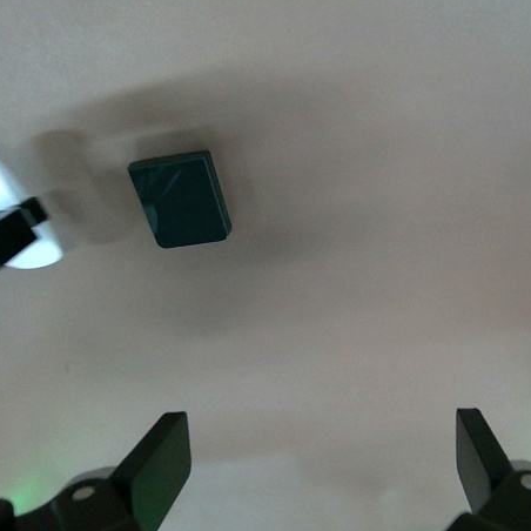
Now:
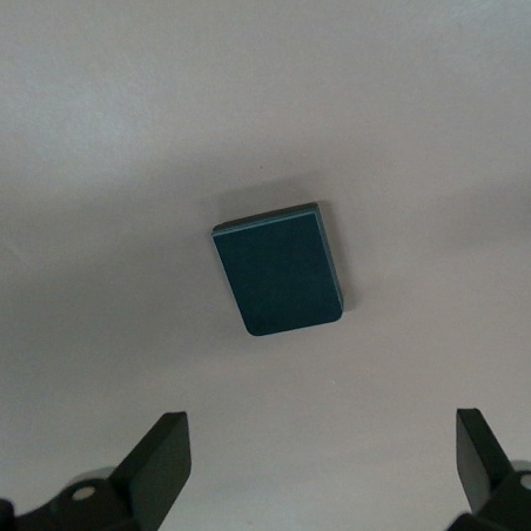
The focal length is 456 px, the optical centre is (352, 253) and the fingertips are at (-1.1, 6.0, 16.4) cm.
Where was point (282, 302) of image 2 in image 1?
[182, 224]
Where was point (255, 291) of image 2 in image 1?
[162, 214]
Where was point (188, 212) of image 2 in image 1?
[109, 149]
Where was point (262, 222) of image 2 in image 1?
[165, 162]
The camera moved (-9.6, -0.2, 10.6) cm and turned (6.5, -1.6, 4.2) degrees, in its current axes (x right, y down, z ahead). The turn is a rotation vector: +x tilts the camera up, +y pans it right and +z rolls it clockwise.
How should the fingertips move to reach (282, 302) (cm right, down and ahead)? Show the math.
In image 1: (182, 224)
Lens distortion: small
Corrected for the turn = (182, 224) rotated by (-6.5, 1.6, -4.2) degrees = (196, 288)
Shift in x = 196 − 282 = -86 px
Pixels from centre = 196 − 352 = -156 px
Depth = (focal length × move right − pixels from centre × move ahead) / shift = (456 × (-9.6) − (-156) × 10.6) / (-86) = (-4377.6 − (-1653.6)) / (-86) = -2724 / (-86) = 31.7 cm
Right of the camera = (x − centre x) × depth / focal length = (282 − 352) × 31.7 / 456 = -4.9 cm
Down from the camera = (y − centre y) × depth / focal length = (302 − 253) × 31.7 / 456 = 3.4 cm
Offset = (right, down, depth) − fingertips = (-4.9, 3.4, 31.7) − (-1.1, 6.0, 16.4) = (-3.8, -2.6, 15.3) cm
Would the fingertips close on that exact spot? no
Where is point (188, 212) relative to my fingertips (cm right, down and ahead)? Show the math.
In image 1: (109, 149)
Lens distortion: small
Corrected for the turn = (109, 149) rotated by (-6.5, 1.6, -4.2) degrees = (124, 220)
Shift in x = 124 − 188 = -64 px
Pixels from centre = 124 − 352 = -228 px
Depth = (focal length × move right − pixels from centre × move ahead) / shift = (456 × (-9.6) − (-228) × 10.6) / (-64) = (-4377.6 − (-2416.8)) / (-64) = -1960.8 / (-64) = 30.6 cm
Right of the camera = (x − centre x) × depth / focal length = (188 − 352) × 30.6 / 456 = -11.0 cm
Down from the camera = (y − centre y) × depth / focal length = (212 − 253) × 30.6 / 456 = -2.8 cm
Offset = (right, down, depth) − fingertips = (-11.0, -2.8, 30.6) − (-1.1, 6.0, 16.4) = (-9.9, -8.8, 14.2) cm
Would the fingertips close on that exact spot? no
